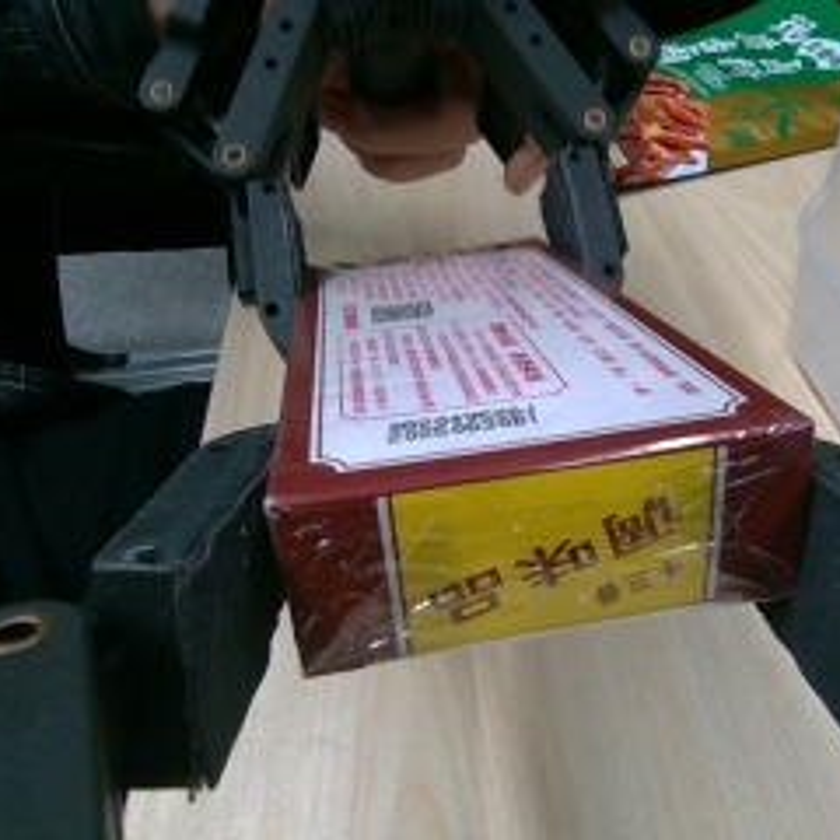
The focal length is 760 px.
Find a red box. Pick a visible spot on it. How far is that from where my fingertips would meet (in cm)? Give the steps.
Where the fingertips would meet: at (507, 464), depth ≈ 11.2 cm
Red box: at (537, 481), depth ≈ 7.5 cm
Forward = object depth - fingertip depth = 7.5 - 11.2 = -3.7 cm
Right of the fingertips ≈ 0.0 cm
Down from the fingertips ≈ -0.1 cm
Distance = sqrt(forward^2 + right^2 + down^2) = sqrt((-3.7)^2 + 0.0^2 + (-0.1)^2) = 3.7 cm
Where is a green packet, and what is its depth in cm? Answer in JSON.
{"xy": [743, 96], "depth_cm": 40.3}
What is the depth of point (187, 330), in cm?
137.4
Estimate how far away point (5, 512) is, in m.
0.346
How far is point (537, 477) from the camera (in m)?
0.075
